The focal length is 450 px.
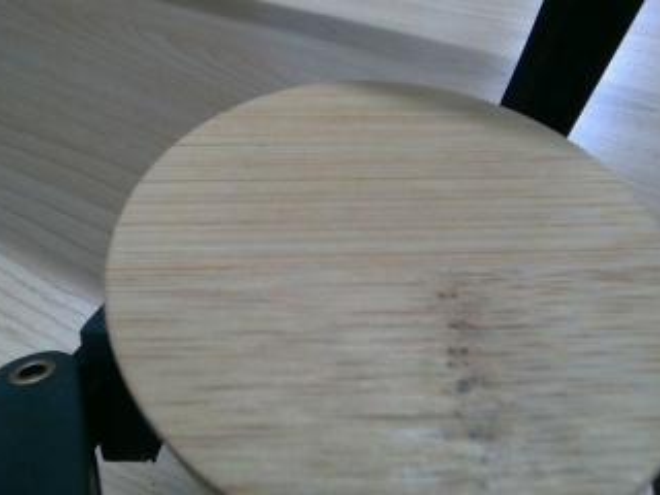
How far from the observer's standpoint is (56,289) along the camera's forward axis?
143 mm

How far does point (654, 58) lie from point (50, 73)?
1.084ft

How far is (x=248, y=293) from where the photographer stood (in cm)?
4.8

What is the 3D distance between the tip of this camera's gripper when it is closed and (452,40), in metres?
0.209

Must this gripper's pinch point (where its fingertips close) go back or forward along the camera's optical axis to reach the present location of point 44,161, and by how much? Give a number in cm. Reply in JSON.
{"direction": "forward", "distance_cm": 7.0}

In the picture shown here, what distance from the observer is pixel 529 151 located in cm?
6.4

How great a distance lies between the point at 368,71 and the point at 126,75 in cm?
12.6

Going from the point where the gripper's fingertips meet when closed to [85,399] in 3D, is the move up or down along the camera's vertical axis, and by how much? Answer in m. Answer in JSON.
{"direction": "down", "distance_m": 0.017}

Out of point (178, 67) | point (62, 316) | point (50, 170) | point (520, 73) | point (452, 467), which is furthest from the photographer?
point (178, 67)

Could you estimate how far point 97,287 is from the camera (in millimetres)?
144

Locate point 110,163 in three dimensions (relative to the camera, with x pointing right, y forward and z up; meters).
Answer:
(-0.092, 0.184, 0.035)

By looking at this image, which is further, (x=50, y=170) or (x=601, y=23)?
(x=50, y=170)

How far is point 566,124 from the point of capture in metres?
0.095

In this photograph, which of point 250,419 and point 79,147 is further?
point 79,147

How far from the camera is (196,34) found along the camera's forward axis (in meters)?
0.259

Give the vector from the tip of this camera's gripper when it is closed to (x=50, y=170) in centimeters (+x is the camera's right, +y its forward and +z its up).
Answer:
(-12.0, 6.7, 3.8)

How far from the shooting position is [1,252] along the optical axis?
152 millimetres

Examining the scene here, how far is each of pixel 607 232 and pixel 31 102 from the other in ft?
0.808

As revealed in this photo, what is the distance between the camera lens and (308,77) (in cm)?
23.2

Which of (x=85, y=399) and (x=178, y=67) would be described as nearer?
(x=85, y=399)

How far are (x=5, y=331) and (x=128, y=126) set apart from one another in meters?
0.105

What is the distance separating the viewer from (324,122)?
0.213 ft

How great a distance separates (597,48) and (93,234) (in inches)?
6.23

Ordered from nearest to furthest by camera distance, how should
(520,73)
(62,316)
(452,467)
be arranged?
(452,467) → (520,73) → (62,316)

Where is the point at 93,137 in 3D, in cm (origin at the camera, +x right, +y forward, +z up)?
(-10.5, 19.4, 4.9)

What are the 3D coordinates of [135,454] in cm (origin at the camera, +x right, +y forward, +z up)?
(-3.7, 8.2, -3.9)
